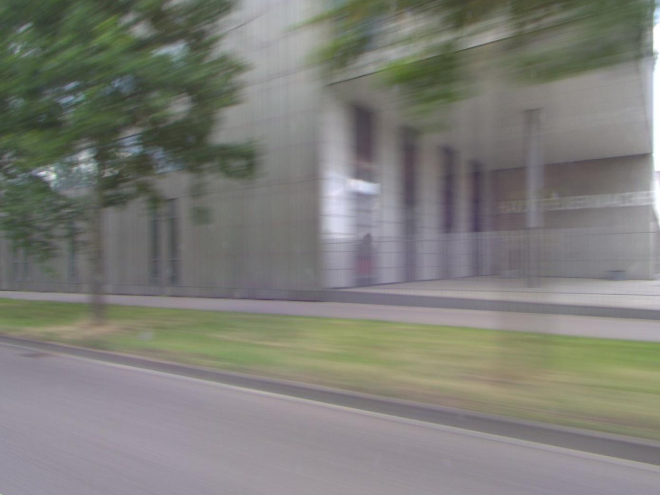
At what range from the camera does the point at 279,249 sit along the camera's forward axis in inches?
685

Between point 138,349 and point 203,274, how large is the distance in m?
11.8

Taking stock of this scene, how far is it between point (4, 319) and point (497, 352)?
12707 mm

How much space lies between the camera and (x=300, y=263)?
16.7 m

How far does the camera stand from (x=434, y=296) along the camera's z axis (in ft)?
44.3

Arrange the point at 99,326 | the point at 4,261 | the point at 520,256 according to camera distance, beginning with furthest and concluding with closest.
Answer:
the point at 4,261, the point at 99,326, the point at 520,256

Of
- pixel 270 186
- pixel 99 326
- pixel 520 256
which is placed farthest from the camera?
pixel 270 186

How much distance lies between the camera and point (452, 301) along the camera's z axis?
13041 millimetres

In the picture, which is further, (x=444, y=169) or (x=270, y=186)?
(x=444, y=169)

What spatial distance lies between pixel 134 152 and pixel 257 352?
7.86 meters

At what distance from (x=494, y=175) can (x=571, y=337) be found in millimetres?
24089

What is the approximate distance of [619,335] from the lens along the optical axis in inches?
330

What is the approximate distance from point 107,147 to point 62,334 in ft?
18.5

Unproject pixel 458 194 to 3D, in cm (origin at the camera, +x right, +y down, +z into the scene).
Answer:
(719, -283, 2546)

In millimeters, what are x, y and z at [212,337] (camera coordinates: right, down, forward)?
(-2331, 1732, 9527)

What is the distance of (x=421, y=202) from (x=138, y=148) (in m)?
13.3

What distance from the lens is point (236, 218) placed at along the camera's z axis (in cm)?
1879

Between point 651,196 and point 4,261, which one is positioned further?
point 4,261

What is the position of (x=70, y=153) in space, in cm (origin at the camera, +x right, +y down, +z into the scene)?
(-581, -203, 1132)

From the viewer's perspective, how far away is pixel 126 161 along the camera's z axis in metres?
13.7

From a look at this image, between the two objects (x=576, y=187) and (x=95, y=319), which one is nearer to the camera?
(x=95, y=319)

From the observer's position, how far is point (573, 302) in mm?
11969

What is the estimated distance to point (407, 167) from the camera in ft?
68.3
